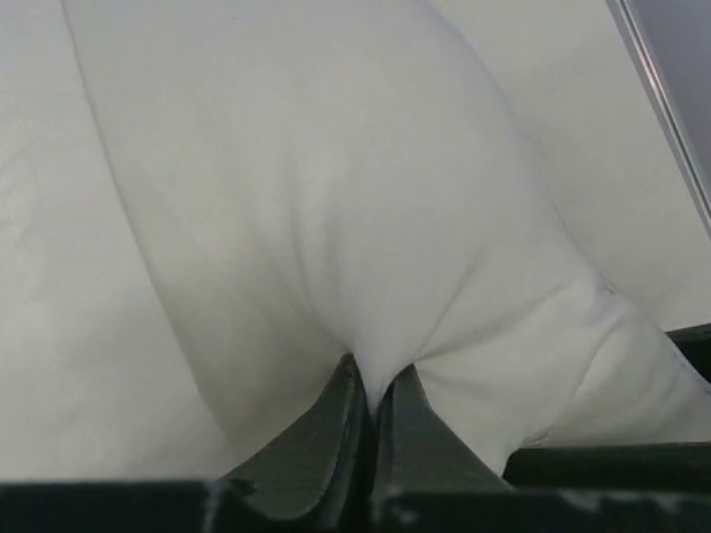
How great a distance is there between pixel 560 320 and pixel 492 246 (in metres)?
0.026

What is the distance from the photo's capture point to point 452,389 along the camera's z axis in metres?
0.144

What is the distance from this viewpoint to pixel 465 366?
146 mm

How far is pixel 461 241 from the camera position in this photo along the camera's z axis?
151 mm

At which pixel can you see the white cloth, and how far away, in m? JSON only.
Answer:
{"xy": [375, 371], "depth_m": 0.128}

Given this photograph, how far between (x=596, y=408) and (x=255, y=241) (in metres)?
0.099

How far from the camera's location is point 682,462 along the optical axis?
137mm

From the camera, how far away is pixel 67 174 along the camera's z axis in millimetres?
194

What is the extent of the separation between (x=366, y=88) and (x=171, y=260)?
7.1cm

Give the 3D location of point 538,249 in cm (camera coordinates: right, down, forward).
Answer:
(4.6, -0.5, 15.8)

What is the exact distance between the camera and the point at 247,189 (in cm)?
17.0

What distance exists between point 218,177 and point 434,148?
0.058 metres

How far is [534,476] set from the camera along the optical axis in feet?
0.501

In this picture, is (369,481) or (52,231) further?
(52,231)

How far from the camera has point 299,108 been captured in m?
0.168

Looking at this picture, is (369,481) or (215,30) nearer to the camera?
(369,481)

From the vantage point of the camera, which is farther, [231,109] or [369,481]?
[231,109]

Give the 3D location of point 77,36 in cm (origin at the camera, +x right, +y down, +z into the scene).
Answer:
(-8.3, -6.9, 20.0)
